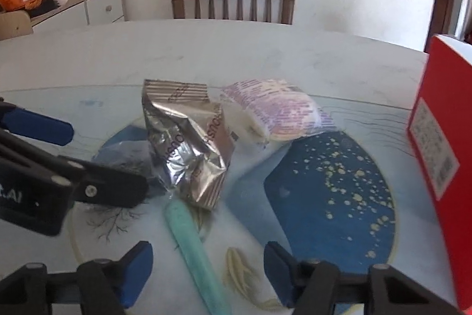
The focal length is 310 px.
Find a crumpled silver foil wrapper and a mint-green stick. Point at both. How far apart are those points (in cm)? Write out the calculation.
Crumpled silver foil wrapper: at (186, 151), depth ≈ 20.6 cm
Mint-green stick: at (195, 257), depth ≈ 17.4 cm
Gap in the image plane ≈ 6.3 cm
Depth gap = 20.6 - 17.4 = 3.2 cm
Straight-line distance = sqrt(gap in the image plane^2 + depth gap^2) = sqrt(6.3^2 + 3.2^2) = 7.1 cm
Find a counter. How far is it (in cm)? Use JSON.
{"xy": [60, 58], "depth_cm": 45.5}
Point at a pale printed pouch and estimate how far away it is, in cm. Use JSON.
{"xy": [272, 114], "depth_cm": 23.0}
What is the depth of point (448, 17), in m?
1.989
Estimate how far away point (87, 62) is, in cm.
42.3
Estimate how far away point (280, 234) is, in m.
0.191
